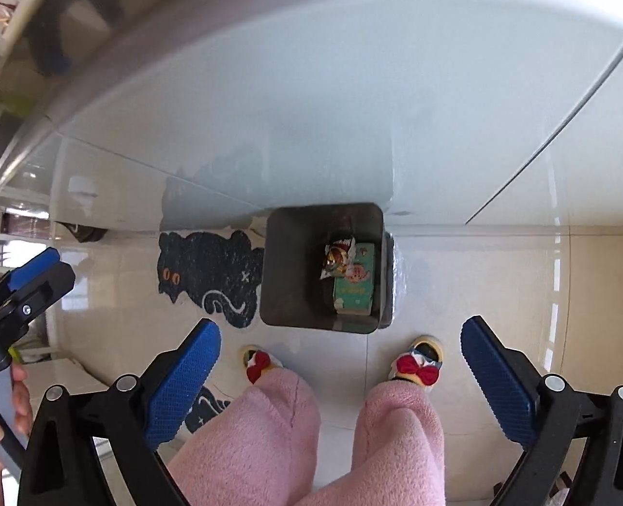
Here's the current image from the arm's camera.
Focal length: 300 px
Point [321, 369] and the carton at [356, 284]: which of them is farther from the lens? point [321, 369]
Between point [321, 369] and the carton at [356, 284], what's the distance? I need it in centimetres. 36.9 cm
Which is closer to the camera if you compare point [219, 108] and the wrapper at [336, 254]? point [219, 108]
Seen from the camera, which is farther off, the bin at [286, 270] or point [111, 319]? point [111, 319]
